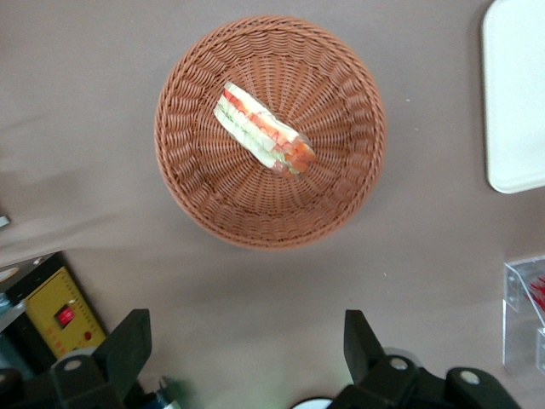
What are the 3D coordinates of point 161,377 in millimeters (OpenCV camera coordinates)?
(-214, 318, 619)

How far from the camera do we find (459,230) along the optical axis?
1.699 ft

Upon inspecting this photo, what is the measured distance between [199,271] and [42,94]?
33.7cm

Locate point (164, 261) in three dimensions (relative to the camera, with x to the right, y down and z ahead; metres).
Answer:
(-0.179, 0.085, 0.536)

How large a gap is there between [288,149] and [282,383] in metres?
0.48

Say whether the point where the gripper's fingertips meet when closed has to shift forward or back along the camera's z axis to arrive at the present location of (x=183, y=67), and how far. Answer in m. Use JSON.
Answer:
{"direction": "forward", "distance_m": 0.221}

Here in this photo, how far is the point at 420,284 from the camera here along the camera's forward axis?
1.809 ft

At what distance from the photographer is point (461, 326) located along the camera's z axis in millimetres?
582

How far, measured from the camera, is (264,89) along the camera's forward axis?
438 millimetres

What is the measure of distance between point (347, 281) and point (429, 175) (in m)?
0.21

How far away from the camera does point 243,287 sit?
0.55 m

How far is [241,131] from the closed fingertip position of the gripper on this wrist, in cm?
26.2

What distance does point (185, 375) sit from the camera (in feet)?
2.02

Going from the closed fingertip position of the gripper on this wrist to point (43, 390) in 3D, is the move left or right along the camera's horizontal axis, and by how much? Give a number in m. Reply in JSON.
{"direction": "left", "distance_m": 0.056}

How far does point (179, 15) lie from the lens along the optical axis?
416 mm

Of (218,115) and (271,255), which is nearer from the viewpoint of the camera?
(218,115)

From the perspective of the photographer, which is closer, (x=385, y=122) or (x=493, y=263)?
(x=385, y=122)

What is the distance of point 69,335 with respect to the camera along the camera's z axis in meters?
0.49

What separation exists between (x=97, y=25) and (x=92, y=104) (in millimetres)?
100

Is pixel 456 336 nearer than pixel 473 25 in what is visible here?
No

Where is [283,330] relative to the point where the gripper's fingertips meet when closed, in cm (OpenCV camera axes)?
(2.7, 16.2, 41.9)

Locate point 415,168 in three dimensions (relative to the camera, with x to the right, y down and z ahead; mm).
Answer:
(207, -60, 484)

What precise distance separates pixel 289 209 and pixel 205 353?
0.32m

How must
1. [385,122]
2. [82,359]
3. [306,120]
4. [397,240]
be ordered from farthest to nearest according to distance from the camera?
[397,240] → [306,120] → [385,122] → [82,359]

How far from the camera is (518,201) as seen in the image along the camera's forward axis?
50.2 centimetres

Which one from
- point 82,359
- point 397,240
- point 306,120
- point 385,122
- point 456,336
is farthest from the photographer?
point 456,336

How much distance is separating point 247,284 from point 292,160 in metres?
0.27
